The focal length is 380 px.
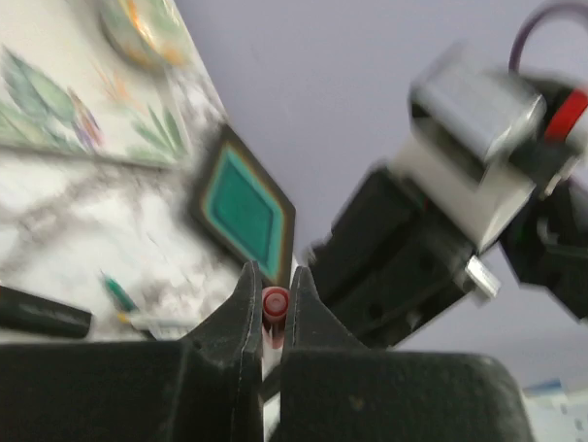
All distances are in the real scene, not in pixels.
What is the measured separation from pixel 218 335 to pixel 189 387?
4.4 centimetres

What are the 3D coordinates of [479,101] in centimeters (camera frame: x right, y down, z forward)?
(6.2, -4.0, 12.6)

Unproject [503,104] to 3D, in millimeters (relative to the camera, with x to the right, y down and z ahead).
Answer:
(68, -38, 122)

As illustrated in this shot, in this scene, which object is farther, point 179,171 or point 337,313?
point 179,171

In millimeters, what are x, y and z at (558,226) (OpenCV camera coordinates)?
(154, 3, 217)

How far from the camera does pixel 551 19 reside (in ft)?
1.670

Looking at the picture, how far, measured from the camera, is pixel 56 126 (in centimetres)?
33.8

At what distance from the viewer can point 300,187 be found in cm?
68.2

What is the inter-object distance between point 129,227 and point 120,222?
0.033 ft

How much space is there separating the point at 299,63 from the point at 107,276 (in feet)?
1.536

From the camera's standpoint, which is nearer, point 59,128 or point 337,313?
point 337,313

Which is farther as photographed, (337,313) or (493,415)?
(337,313)

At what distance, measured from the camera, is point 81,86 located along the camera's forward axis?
0.382 metres

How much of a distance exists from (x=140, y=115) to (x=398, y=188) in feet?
1.230

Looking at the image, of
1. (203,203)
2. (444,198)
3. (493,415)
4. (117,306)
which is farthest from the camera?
(203,203)

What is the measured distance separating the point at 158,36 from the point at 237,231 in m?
0.272

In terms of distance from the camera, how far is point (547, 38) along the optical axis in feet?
1.686

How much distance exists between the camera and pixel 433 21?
0.555m

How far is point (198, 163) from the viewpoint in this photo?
1.701 ft

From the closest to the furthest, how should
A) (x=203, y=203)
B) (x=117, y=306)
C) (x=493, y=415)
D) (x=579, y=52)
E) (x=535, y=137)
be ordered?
(x=493, y=415) < (x=535, y=137) < (x=117, y=306) < (x=203, y=203) < (x=579, y=52)

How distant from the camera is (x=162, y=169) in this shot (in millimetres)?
449

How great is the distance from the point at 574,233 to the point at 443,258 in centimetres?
11.6

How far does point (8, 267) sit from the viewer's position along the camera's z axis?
266 mm
